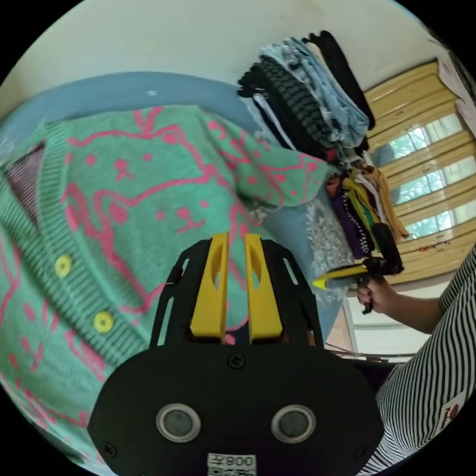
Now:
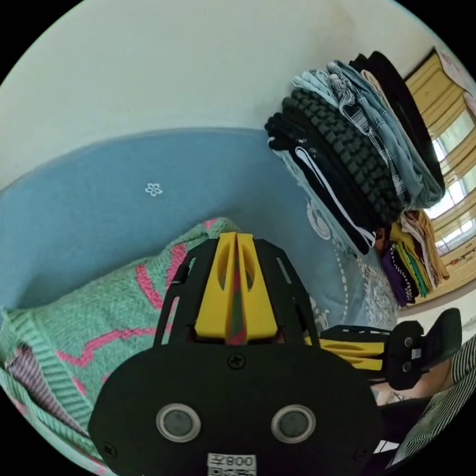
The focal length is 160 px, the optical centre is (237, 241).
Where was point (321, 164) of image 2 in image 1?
[271, 104]
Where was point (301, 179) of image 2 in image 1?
[257, 116]
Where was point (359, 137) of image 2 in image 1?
[298, 85]
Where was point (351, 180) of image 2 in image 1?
[291, 113]
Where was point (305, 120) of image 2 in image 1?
[262, 74]
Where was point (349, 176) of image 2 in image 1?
[289, 110]
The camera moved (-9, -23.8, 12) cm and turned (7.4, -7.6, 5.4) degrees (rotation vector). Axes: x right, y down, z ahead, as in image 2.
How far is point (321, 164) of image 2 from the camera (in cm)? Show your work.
Same point in image 1: (271, 104)
Lens distortion: too large to triangulate
Depth: about 38.0 cm
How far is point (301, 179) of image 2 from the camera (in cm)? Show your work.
Same point in image 1: (257, 116)
Lens distortion: too large to triangulate
Depth: about 44.7 cm
